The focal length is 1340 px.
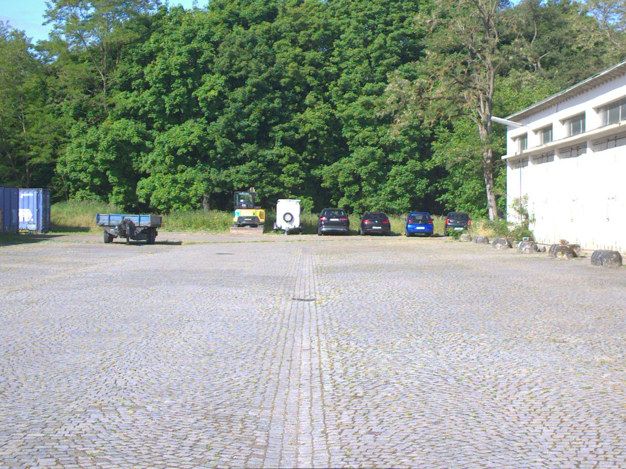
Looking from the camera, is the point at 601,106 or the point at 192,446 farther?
the point at 601,106

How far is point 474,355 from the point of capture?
1387 centimetres

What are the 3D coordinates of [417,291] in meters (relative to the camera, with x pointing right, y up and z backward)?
(1.97, -1.08, -25.34)

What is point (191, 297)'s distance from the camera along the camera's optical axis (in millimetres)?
23807

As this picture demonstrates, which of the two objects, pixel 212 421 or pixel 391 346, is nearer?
pixel 212 421

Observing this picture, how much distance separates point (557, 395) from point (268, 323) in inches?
328

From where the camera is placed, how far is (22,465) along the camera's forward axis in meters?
7.84

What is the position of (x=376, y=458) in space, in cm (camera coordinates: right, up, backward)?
(40, -139, -836)

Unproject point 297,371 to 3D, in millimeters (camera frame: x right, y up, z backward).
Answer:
(-146, -1315, -12889)

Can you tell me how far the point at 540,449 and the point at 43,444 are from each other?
10.3ft

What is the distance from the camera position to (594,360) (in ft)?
42.8

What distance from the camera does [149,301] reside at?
74.0 ft

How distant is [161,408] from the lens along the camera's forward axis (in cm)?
1025

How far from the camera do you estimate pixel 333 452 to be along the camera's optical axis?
8.60 m

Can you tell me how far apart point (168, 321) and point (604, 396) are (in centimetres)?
877

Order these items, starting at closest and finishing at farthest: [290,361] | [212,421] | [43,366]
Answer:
[212,421]
[43,366]
[290,361]

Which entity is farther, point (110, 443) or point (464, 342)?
point (464, 342)

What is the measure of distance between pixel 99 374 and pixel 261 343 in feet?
11.8

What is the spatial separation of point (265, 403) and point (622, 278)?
18.9 meters

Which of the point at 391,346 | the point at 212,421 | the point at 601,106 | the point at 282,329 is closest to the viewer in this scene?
the point at 212,421

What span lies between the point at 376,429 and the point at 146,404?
1981mm

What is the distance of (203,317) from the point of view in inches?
760

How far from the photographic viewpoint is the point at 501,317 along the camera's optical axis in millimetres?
18741
